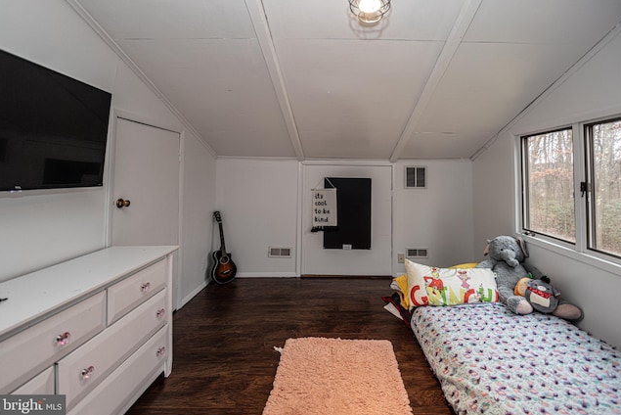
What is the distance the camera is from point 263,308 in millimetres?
2524

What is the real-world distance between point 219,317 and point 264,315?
1.35ft

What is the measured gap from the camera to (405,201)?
345 centimetres

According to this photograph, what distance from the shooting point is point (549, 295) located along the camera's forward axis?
1833mm

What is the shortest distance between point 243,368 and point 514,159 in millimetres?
3056

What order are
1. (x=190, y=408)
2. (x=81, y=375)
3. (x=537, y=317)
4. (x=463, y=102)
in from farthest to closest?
(x=463, y=102), (x=537, y=317), (x=190, y=408), (x=81, y=375)

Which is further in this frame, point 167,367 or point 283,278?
point 283,278

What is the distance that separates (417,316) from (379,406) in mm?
841

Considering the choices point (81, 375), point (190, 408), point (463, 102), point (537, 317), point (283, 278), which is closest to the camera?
point (81, 375)

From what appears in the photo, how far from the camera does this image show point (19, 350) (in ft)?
2.64

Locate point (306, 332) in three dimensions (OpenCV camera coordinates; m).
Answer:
(-0.03, 1.05, 2.11)

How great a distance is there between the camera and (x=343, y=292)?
116 inches

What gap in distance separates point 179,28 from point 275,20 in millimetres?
638

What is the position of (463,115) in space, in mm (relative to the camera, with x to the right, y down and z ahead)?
(1489, -902, 2454)

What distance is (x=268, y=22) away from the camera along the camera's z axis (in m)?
1.62

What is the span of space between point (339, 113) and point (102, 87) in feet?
6.10

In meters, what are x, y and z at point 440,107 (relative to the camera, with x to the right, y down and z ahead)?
(1.21, -0.93, 2.34)

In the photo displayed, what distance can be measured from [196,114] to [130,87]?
0.62 m

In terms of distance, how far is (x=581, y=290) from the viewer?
1.78 meters

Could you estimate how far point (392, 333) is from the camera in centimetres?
210

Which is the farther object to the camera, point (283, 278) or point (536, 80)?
point (283, 278)

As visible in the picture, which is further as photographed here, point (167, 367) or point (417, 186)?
point (417, 186)

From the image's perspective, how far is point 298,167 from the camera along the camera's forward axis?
3462 mm
